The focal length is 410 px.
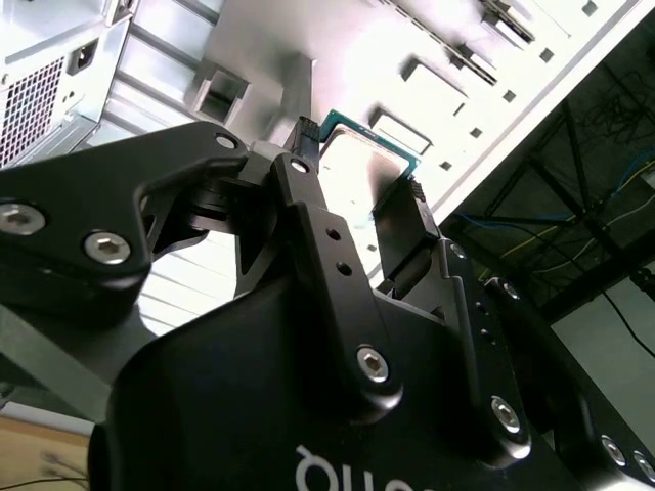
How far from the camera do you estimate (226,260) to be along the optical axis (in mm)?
453

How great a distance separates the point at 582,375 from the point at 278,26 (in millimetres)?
298

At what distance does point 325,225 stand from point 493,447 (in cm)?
5.4

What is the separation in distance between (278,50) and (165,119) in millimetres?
117

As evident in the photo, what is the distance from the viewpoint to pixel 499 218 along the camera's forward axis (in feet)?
4.201

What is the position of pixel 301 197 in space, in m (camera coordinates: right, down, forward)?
(-0.006, -0.011, 0.101)

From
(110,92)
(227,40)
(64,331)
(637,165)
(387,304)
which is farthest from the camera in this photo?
(637,165)

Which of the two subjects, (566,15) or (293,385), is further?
(566,15)

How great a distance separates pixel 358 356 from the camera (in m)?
0.067

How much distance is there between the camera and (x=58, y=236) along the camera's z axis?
0.062 metres

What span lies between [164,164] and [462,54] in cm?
28.6

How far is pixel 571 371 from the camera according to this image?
0.104 meters

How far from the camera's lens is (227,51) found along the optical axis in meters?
0.313

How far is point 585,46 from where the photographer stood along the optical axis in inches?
12.77

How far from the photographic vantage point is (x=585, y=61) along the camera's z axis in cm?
33.1

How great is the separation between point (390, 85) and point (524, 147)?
109.7cm

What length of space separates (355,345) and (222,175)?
0.059 meters

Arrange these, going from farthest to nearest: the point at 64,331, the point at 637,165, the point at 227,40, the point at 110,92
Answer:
the point at 637,165, the point at 110,92, the point at 227,40, the point at 64,331

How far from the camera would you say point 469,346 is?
8.6 cm

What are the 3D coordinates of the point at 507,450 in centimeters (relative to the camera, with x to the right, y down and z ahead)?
(3.1, 3.6, 6.9)

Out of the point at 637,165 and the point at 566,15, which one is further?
the point at 637,165

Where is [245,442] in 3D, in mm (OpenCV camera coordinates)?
(-11, 27, 55)

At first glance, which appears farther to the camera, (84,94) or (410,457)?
(84,94)
